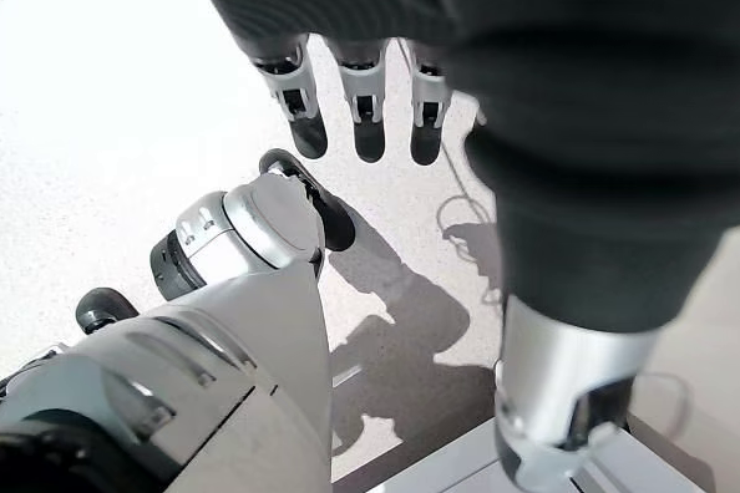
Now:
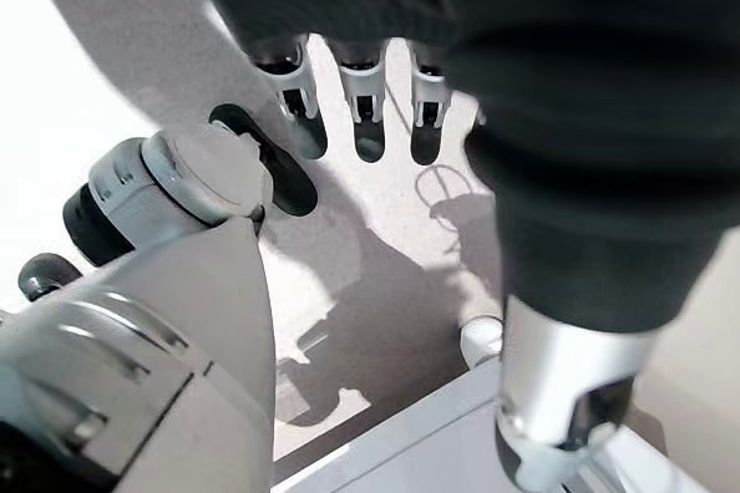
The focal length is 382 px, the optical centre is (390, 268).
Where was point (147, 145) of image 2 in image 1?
[228, 196]
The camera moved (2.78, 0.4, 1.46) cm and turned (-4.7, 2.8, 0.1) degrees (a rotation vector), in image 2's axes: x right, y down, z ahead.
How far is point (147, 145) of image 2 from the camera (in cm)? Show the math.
In image 1: (228, 196)
Lens distortion: small
Without the rotation = (228, 196) rotated by (4.7, -2.8, -0.1) degrees = (202, 161)
Shift in x = 202 − 147 = 55 px
Pixels from centre = 202 − 390 = -188 px
Depth = (focal length × move right − pixels from centre × move ahead) / shift = (382 × 2.78 − (-188) × 1.46) / 55 = (1061.96 − (-274.48)) / 55 = 1336.44 / 55 = 24.3 cm
